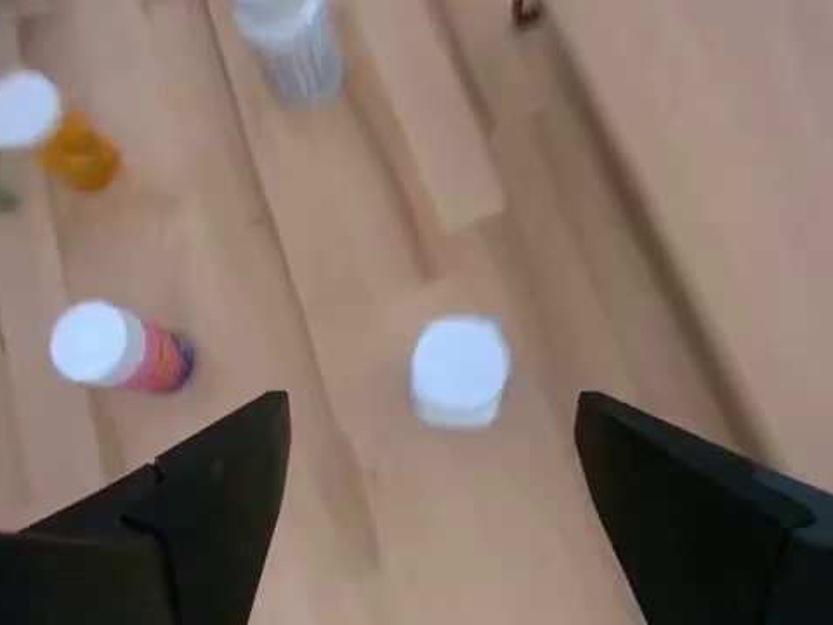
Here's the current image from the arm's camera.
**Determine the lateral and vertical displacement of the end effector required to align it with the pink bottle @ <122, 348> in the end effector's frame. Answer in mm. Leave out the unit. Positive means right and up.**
[-131, -49]

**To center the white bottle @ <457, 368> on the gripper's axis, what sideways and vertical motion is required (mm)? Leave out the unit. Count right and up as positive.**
[19, -46]

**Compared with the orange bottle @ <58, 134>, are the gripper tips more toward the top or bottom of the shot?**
bottom

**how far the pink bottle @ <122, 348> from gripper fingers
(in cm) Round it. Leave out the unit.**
20

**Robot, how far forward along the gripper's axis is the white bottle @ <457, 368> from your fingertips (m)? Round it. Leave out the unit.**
0.11

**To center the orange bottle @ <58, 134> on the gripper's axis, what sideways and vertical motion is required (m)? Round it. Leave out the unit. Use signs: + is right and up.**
[-0.20, 0.04]

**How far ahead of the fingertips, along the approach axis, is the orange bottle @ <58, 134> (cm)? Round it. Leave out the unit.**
24

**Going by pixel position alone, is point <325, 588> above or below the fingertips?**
below

